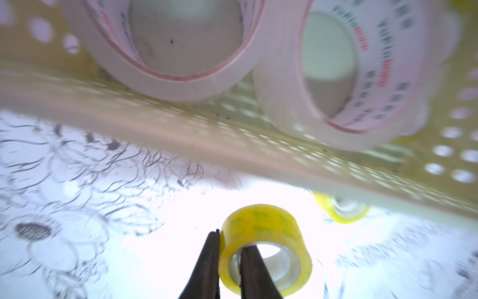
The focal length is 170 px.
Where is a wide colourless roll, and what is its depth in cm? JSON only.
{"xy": [394, 30], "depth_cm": 10.2}
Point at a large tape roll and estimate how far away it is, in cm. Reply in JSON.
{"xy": [98, 19], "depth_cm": 7.3}
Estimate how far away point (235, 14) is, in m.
0.12
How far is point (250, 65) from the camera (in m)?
0.08
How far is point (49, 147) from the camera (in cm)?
11.5
